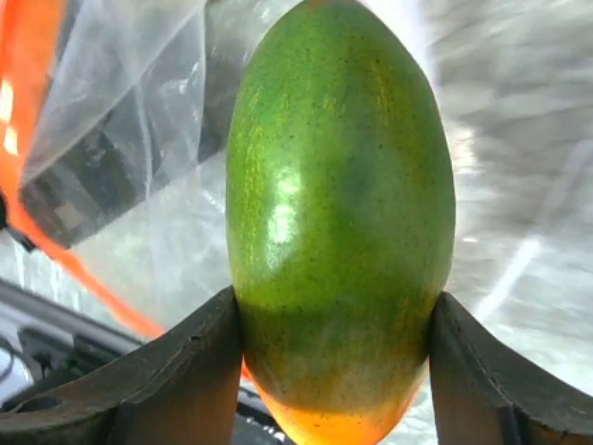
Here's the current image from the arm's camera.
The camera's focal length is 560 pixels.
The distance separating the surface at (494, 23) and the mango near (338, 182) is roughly 0.13 metres.
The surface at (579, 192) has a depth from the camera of 0.20 metres.
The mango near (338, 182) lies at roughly 0.11 metres from the camera.
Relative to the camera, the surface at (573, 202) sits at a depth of 0.20 metres.
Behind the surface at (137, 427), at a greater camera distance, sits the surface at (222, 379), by 0.05 metres.
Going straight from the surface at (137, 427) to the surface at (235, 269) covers 0.06 metres.
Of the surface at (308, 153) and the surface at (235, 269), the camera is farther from the surface at (235, 269).
